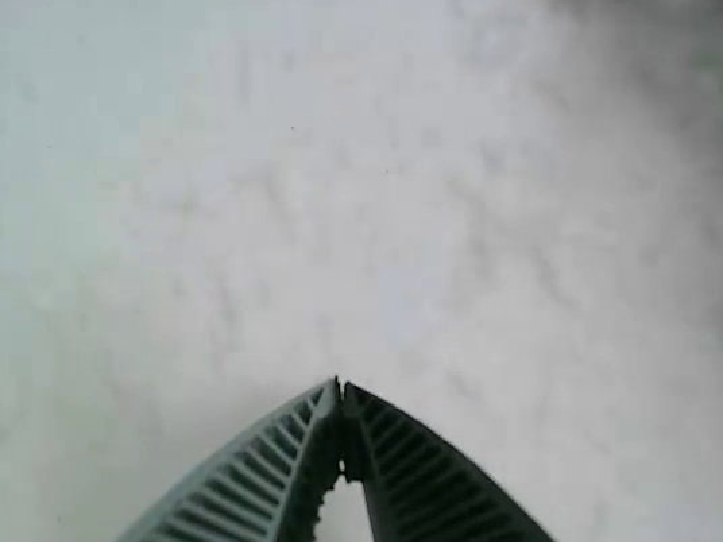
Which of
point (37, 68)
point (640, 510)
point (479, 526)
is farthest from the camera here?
point (37, 68)

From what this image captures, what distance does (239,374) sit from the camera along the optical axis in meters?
0.169

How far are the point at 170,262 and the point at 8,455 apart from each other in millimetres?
72

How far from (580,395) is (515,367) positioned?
16 millimetres

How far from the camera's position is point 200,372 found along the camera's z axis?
0.172 metres

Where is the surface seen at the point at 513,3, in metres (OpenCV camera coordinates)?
(0.047, -0.082, 0.189)

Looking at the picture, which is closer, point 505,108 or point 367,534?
point 367,534

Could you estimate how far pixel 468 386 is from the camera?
0.498 ft

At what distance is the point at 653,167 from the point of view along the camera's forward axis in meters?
0.159

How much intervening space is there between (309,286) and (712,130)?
115 millimetres

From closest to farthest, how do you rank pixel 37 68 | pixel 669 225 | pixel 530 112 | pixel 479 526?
pixel 479 526, pixel 669 225, pixel 530 112, pixel 37 68

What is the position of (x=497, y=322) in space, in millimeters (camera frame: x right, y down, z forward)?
(35, 13, 155)

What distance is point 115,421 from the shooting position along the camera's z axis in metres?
0.174

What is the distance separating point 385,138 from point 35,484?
0.141m

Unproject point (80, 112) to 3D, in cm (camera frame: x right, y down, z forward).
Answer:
(-9.9, -5.6, 22.0)

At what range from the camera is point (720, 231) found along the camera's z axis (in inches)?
5.86

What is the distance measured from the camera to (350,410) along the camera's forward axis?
0.120m

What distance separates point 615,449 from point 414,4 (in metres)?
0.147

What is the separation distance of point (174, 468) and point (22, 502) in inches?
1.84

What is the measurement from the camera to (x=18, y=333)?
19.3cm

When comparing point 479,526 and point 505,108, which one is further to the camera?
point 505,108

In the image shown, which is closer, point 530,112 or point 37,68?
point 530,112

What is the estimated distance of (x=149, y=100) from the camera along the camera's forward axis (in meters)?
0.214
